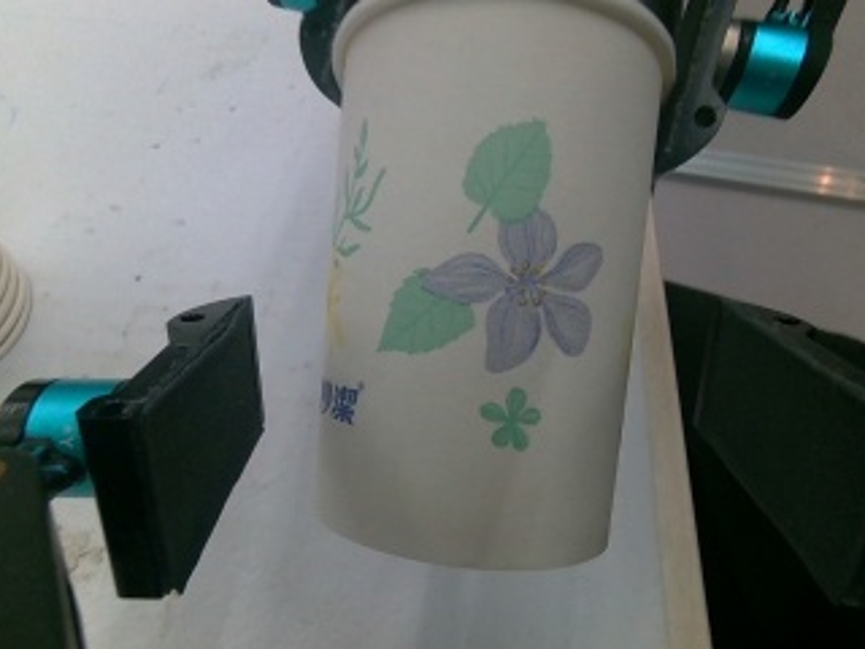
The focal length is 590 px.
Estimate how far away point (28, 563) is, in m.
0.05
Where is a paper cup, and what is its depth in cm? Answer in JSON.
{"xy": [504, 93], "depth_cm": 8.6}
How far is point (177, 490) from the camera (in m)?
0.07
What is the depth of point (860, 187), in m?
1.11
